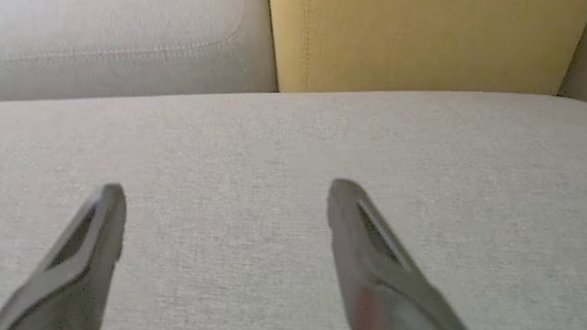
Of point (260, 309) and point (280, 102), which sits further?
point (280, 102)

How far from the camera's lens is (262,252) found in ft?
0.969

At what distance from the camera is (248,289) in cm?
27.6

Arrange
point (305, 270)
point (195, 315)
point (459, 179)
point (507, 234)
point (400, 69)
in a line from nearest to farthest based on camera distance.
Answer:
1. point (195, 315)
2. point (305, 270)
3. point (507, 234)
4. point (459, 179)
5. point (400, 69)

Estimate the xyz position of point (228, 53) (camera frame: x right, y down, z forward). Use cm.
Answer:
(-7.8, -13.4, 60.1)

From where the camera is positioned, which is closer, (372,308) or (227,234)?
(372,308)

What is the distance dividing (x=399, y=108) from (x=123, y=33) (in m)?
0.339

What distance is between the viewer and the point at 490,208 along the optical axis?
1.098 feet

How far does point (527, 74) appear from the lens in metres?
0.567

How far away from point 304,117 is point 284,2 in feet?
0.640

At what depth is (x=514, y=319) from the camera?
0.900 feet

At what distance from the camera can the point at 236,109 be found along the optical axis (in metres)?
0.424

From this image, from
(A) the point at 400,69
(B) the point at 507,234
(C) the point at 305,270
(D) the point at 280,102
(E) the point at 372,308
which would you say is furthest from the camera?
(A) the point at 400,69

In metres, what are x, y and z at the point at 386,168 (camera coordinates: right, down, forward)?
(0.062, 0.002, 0.361)

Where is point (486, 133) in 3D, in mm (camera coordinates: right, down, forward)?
(142, -24, 404)

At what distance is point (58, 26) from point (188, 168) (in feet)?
1.160

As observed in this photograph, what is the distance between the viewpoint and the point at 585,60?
0.567m

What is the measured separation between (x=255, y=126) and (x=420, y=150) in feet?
0.401

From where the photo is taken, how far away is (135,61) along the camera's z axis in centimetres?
57.1

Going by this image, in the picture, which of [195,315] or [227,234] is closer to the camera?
[195,315]

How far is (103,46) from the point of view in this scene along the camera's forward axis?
1.865 feet

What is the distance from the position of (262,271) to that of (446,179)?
14.4cm
